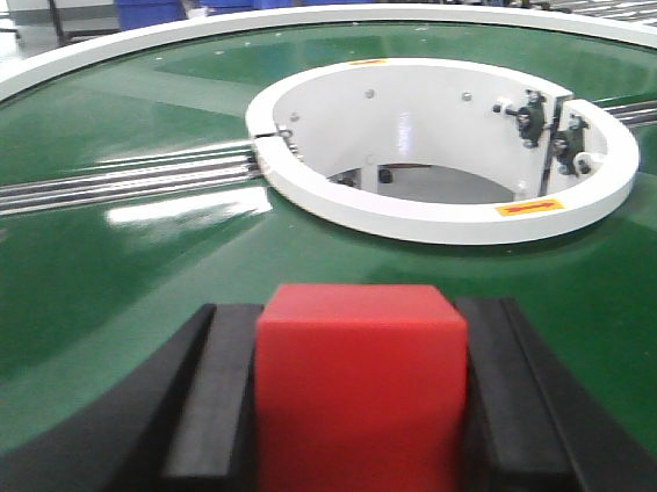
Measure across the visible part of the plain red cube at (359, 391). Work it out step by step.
Actual size ≈ 3.5 cm
Edges: (255, 391), (466, 391)
Apparent size = 466 − 255 = 211 px
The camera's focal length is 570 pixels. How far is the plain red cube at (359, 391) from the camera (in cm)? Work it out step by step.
Distance = focal length × actual size / apparent size = 570 × 3.5 / 211 = 9.5 cm
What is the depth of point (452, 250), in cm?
67.8
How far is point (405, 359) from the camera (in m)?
0.095
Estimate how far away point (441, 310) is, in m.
0.099
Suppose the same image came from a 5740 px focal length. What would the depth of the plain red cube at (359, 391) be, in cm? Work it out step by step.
Distance = focal length × actual size / apparent size = 5740 × 3.5 / 211 = 95.2 cm
